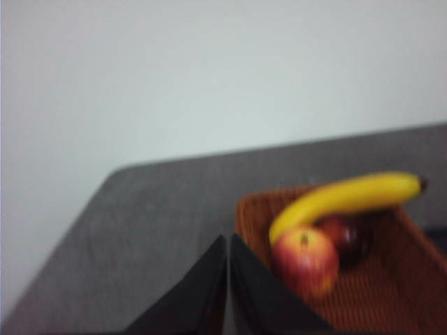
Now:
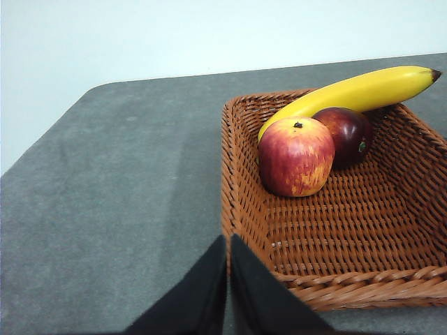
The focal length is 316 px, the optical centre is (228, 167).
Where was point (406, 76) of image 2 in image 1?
[398, 185]
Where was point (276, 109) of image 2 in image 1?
[283, 205]
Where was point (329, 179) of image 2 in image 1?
[337, 282]
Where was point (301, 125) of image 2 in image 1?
[307, 241]
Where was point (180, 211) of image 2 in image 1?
hidden
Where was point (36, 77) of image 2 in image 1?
[62, 164]
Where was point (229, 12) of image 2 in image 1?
[236, 102]
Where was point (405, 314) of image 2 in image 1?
out of view
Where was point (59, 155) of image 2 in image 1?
[86, 250]
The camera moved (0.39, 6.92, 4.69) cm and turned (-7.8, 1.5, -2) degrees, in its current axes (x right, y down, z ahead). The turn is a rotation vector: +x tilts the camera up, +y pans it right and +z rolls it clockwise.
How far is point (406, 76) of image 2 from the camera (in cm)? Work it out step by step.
Match in image 1: (398, 185)
Lens distortion: small
Without the rotation = (398, 185) rotated by (7.8, -1.5, 2) degrees = (388, 148)
Shift in y = 148 − 76 = 72 px
Pixels from centre = 148 − 167 = -19 px
Depth = (focal length × move down − pixels from centre × move ahead) / shift = (316 × 6.92 − (-19) × 4.69) / 72 = (2186.72 − (-89.11)) / 72 = 2275.83 / 72 = 31.6 cm
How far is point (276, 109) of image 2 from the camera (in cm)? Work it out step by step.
Match in image 1: (283, 205)
Lens distortion: small
Without the rotation = (283, 205) rotated by (7.8, -1.5, 2) degrees = (274, 163)
Shift in y = 163 − 109 = 54 px
Pixels from centre = 163 − 167 = -4 px
Depth = (focal length × move down − pixels from centre × move ahead) / shift = (316 × 6.92 − (-4) × 4.69) / 54 = (2186.72 − (-18.76)) / 54 = 2205.48 / 54 = 40.8 cm
